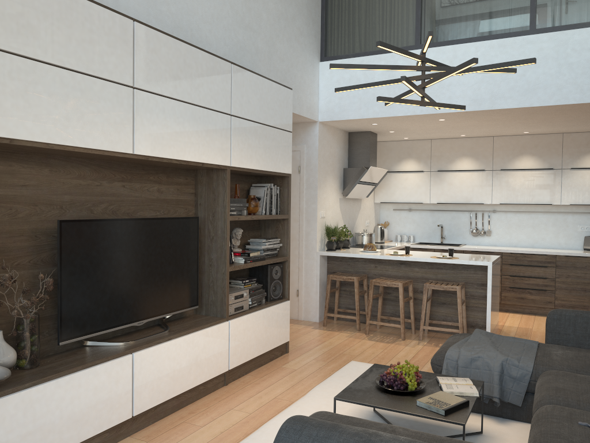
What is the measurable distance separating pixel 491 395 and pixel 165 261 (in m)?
2.35

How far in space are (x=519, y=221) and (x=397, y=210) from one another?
178cm

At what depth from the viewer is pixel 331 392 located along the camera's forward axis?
3.81m

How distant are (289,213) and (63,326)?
7.90 feet

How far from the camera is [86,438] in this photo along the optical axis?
276 centimetres

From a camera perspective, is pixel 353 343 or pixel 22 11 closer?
pixel 22 11

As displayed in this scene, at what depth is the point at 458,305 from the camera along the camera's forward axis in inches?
205

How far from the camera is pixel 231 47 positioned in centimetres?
446

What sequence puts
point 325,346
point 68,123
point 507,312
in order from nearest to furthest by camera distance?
1. point 68,123
2. point 325,346
3. point 507,312

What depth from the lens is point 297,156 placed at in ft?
20.4

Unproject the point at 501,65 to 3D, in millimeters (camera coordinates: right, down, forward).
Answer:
(1078, -814, 2667)

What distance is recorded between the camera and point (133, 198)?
3.47m

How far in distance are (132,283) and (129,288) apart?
1.3 inches

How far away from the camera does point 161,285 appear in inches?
139

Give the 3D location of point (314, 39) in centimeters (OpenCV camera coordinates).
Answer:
(22, -211, 592)

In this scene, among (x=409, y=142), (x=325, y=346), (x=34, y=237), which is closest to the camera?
(x=34, y=237)

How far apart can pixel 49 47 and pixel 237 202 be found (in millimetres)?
1905

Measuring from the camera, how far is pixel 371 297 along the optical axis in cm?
556

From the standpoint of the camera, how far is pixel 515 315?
22.0 feet

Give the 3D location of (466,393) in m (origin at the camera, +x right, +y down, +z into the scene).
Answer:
(0.97, 0.97, 2.89)

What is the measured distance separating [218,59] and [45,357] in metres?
2.29

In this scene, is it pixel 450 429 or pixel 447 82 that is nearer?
pixel 450 429

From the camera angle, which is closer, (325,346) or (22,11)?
(22,11)
